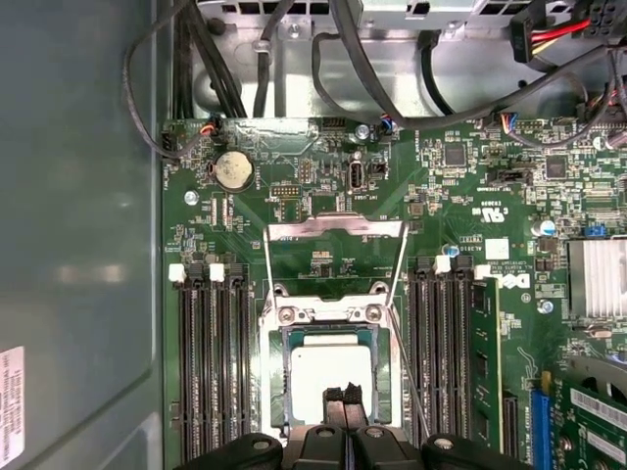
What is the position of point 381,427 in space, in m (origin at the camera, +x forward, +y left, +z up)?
(0.110, -0.020, -0.053)

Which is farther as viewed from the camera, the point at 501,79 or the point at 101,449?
the point at 501,79

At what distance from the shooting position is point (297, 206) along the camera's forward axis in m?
0.214

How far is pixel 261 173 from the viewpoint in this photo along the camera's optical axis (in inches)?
8.41

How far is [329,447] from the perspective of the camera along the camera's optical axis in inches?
3.72

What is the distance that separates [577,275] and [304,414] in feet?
0.542

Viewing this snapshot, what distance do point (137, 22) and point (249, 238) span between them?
121 millimetres

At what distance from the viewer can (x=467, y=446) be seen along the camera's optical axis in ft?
0.314

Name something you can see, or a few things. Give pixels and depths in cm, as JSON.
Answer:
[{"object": "cpu cover", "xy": [335, 232], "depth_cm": 21.3}]

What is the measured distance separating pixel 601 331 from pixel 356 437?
18.6 centimetres

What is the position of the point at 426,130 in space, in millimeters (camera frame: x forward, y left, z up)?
(217, -64, 62)

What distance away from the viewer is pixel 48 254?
0.396 feet

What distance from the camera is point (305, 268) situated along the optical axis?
0.213 metres

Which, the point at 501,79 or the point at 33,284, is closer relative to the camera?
the point at 33,284

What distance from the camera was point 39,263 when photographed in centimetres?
11.6

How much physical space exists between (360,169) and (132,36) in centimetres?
12.8

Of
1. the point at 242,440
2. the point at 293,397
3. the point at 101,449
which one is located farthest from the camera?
the point at 293,397

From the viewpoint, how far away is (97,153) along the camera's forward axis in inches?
5.97
